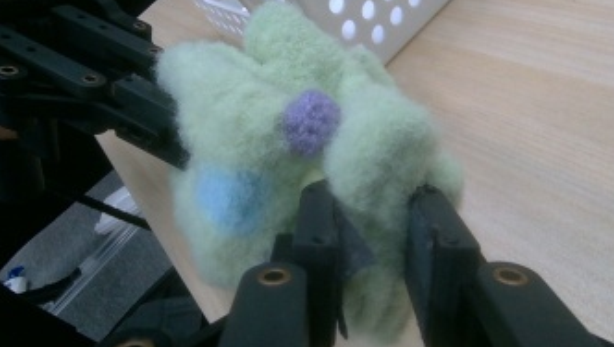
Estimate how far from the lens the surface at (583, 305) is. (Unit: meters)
Somewhere near 0.122 m.
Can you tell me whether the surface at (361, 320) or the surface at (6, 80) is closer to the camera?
The surface at (361, 320), by the look of it.
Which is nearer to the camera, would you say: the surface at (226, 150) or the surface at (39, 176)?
The surface at (226, 150), I think.
